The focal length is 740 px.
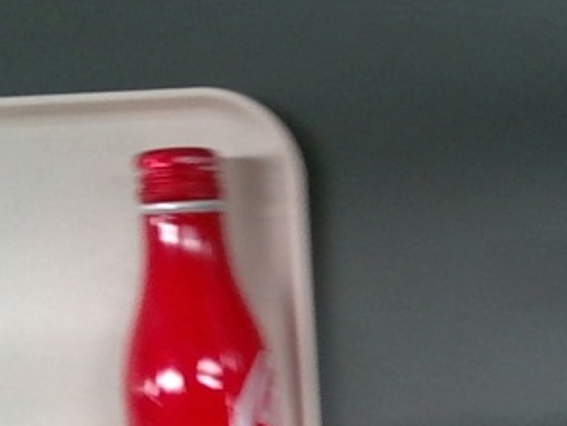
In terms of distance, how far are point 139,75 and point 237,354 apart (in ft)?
0.368

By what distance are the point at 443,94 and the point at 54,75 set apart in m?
0.144

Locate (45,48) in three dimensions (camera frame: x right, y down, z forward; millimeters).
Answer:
(-86, -59, 292)

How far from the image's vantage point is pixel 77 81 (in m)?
0.290

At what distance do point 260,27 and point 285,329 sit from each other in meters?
0.112

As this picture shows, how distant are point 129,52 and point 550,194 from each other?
0.544ft

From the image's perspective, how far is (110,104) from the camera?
288 mm

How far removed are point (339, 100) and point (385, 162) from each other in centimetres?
2.8

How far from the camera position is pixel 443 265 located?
27.9 centimetres

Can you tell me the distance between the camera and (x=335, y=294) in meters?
0.282

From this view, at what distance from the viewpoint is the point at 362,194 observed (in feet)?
0.925

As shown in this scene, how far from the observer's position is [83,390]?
0.289 metres

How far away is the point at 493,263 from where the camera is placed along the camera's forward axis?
277 mm

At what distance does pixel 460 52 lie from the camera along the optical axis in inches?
11.03

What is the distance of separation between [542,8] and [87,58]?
0.557 feet

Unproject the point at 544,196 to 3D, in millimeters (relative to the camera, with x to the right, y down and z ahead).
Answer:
(100, -6, 276)

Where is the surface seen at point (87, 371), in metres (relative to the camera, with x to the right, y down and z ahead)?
(-0.075, 0.061, 0.289)

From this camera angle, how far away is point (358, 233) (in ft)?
0.924
